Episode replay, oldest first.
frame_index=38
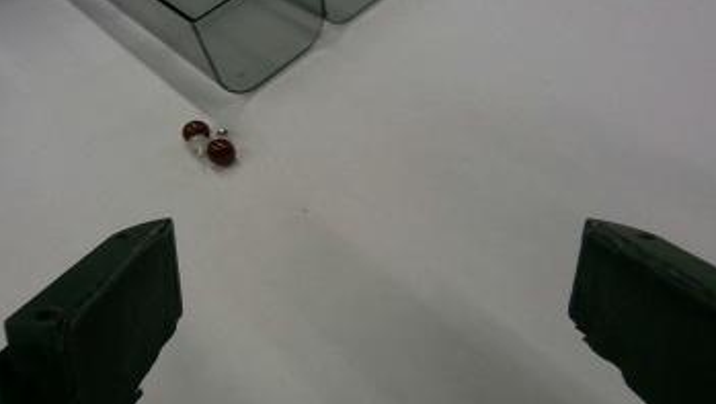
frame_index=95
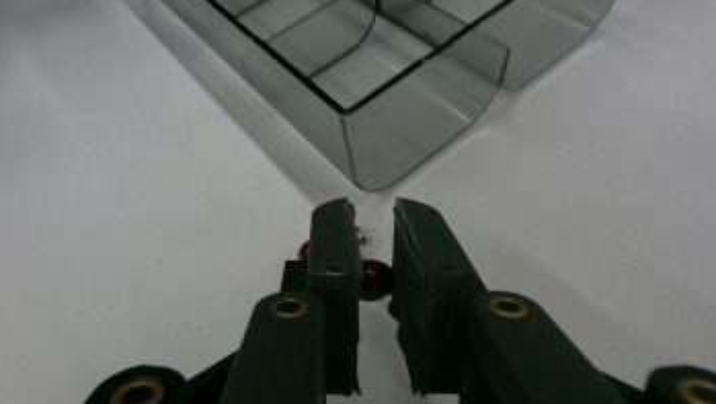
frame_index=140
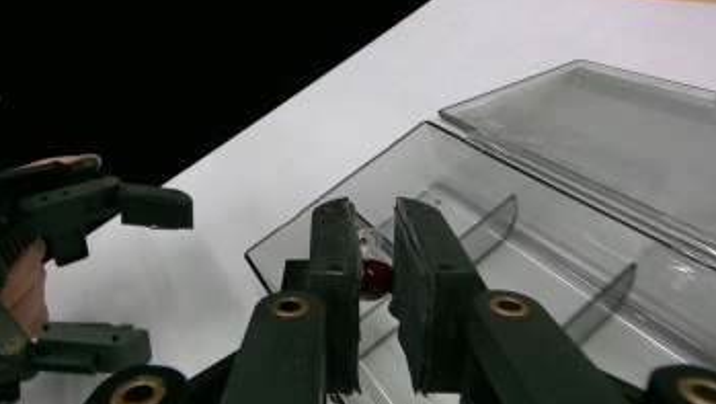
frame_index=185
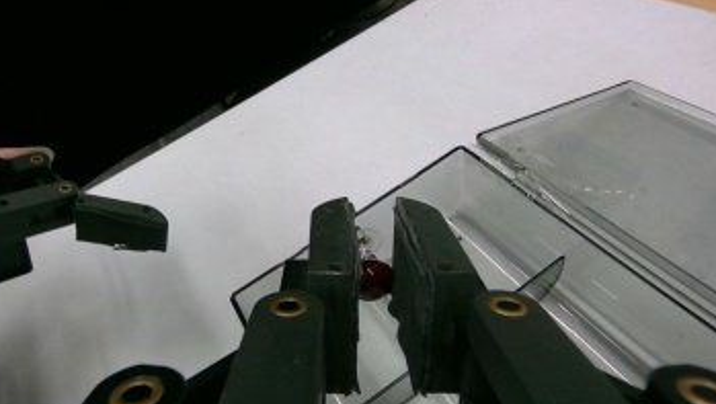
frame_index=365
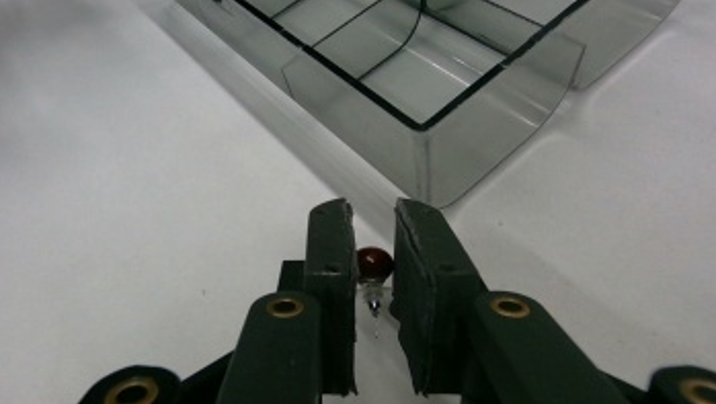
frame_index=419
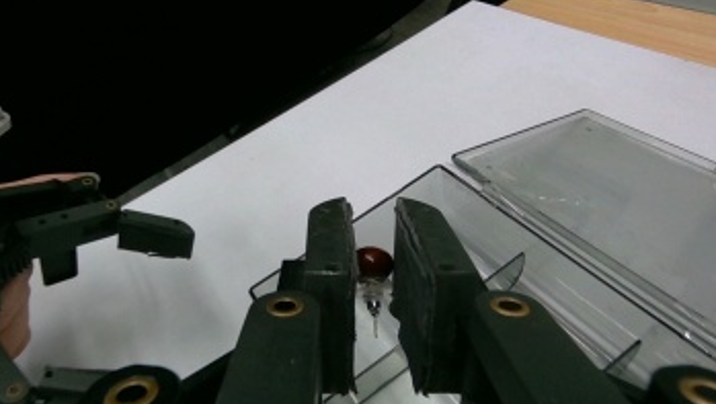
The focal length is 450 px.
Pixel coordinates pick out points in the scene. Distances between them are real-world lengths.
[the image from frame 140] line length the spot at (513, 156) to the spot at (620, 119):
3.5 in
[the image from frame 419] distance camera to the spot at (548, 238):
7.8 in
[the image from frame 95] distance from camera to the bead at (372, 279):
3.8 in
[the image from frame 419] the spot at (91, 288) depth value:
11.9 in
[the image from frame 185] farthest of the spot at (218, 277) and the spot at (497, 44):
the spot at (497, 44)
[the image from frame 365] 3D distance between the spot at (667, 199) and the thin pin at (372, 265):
3.4 in
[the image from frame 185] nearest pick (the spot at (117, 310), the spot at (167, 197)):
the spot at (117, 310)
